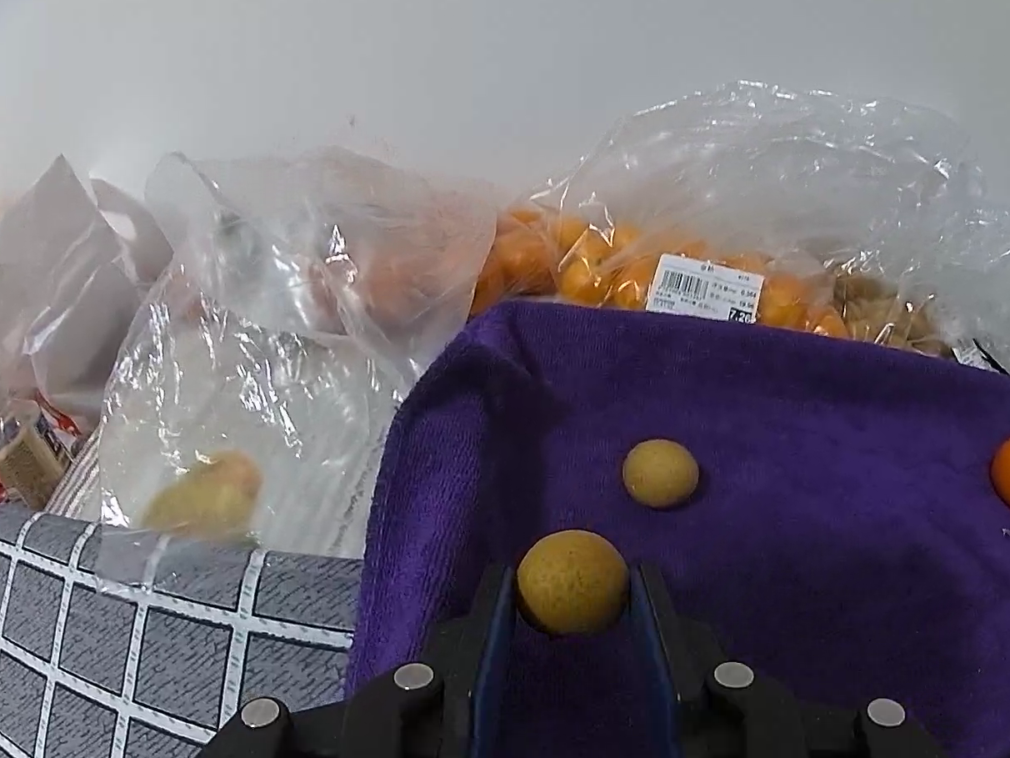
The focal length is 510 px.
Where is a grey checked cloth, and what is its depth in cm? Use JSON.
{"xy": [206, 646], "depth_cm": 12.1}
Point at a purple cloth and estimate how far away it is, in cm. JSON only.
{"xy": [850, 552], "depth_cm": 16.6}
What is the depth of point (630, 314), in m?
0.208
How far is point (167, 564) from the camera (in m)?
0.132
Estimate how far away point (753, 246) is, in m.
0.271
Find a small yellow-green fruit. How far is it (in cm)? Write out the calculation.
Location: (572, 574)
Endpoints: (518, 584), (627, 579)
Size in pixels = sqrt((627 - 518)^2 + (584 - 579)^2) = 109 px
Real size ≈ 2.5 cm
Depth = focal length * real size / size in pixels = 510 * 2.5 / 109 = 11.7 cm
